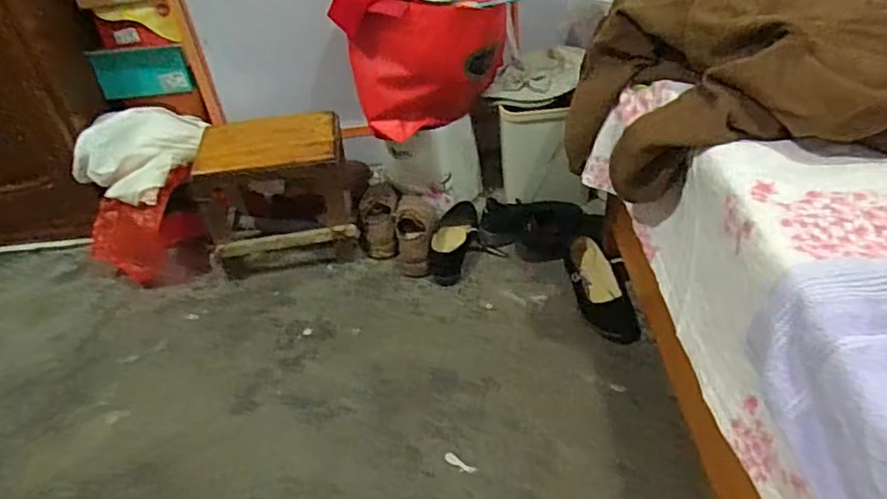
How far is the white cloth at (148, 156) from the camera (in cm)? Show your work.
Endpoints: (73, 149), (199, 149)
Physical size ~ 27.6 cm
Apparent size = 199 - 73 = 126 px
Focal length ~ 620 px
Depth = focal length * physical size / apparent size = 620 * 27.6 / 126 = 135.8 cm
